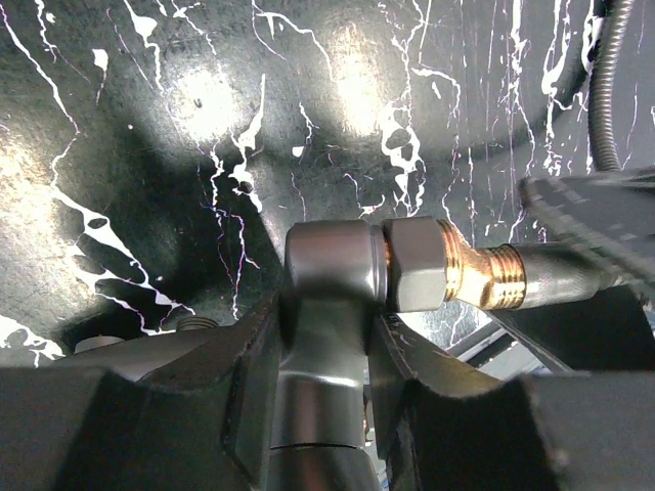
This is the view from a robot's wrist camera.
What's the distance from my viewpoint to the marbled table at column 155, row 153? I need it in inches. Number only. 6.7
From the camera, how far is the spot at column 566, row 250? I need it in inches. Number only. 5.1
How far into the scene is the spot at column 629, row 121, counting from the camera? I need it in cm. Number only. 32.6
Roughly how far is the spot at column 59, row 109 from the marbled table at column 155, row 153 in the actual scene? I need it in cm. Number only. 3.6
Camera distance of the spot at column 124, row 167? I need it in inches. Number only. 6.6
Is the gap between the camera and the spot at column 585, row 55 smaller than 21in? yes
